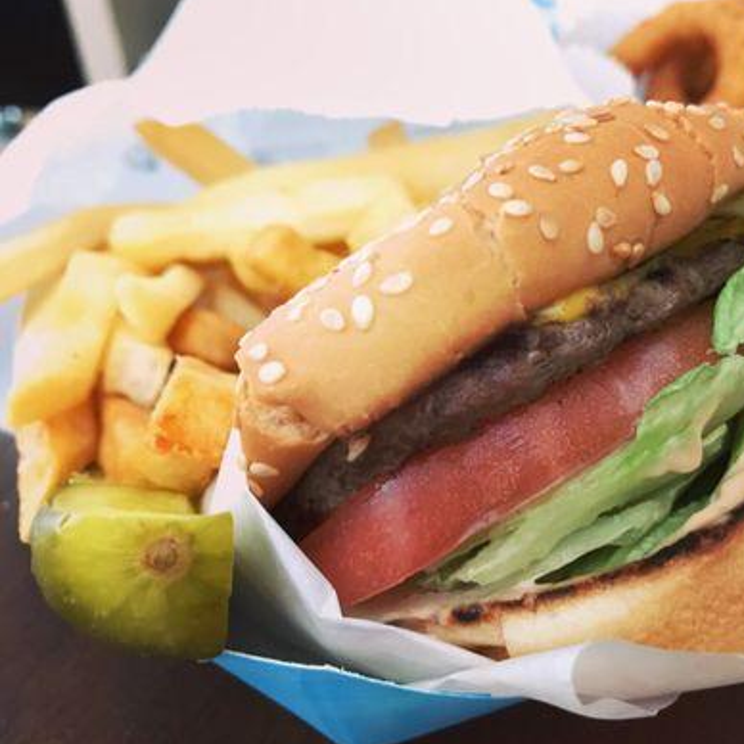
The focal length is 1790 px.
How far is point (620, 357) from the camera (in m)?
0.30
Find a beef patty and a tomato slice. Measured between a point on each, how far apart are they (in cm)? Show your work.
Beef patty: pixel (507, 380), depth ≈ 28.4 cm
Tomato slice: pixel (497, 466), depth ≈ 28.8 cm
Offset in the image plane ≈ 1.4 cm
Depth offset = 28.8 - 28.4 = 0.4 cm
Straight-line distance = √(offset in the image plane² + depth offset²) = √(1.4² + 0.4²) = 1.5 cm
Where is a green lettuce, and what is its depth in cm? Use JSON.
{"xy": [731, 390], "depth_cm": 28.6}
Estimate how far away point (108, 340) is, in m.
0.35
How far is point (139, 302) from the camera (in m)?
0.34
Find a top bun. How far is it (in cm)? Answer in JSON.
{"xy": [497, 263], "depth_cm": 28.2}
